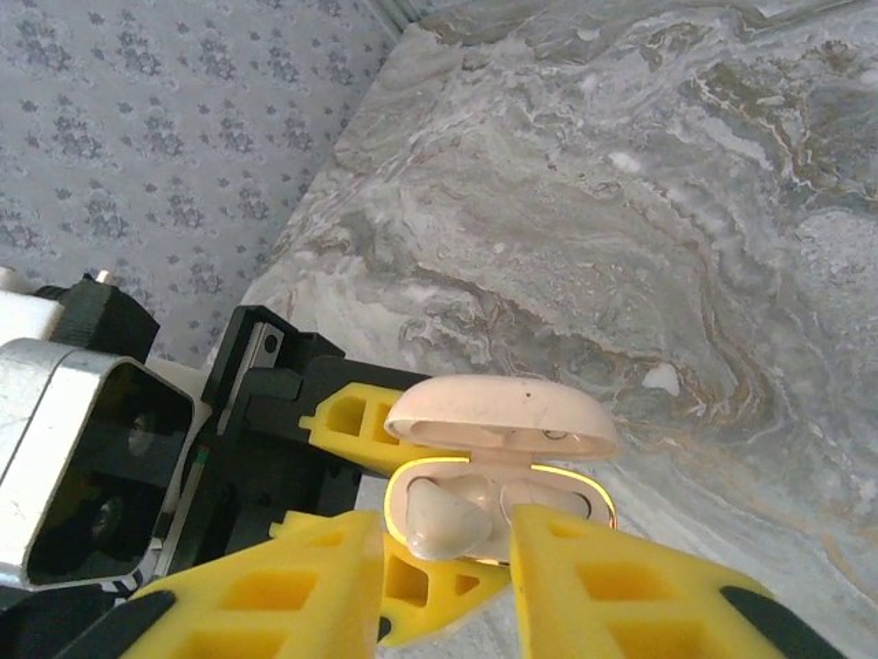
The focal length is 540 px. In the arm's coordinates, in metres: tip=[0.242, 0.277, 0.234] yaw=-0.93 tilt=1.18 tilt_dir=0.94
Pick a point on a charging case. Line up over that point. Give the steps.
Charging case: at (501, 419)
Going straight down, the gripper lands at: (732, 646)
Gap right in the image ≈ 0.006 m (as if seen from straight overhead; perspective puts the point's pixel left of the landing spot)
Gap up in the image ≈ 0.025 m
Image right, in the arm's axes = (cos(yaw), sin(yaw)) = (cos(-0.93), sin(-0.93)) = (0.598, -0.802)
Image up, in the arm's axes = (-sin(yaw), cos(yaw)) = (0.802, 0.598)
Move = gap right × image right + gap up × image up = 0.006 × (0.598, -0.802) + 0.025 × (0.802, 0.598) = (0.024, 0.010) m
Goal = tip + move = (0.242, 0.277) + (0.024, 0.010) = (0.266, 0.287) m
Length of the move = √(0.024² + 0.010²) = 0.026 m
Lined up before moving (within 0.02 m)? 0.026 ≥ 0.02, so no
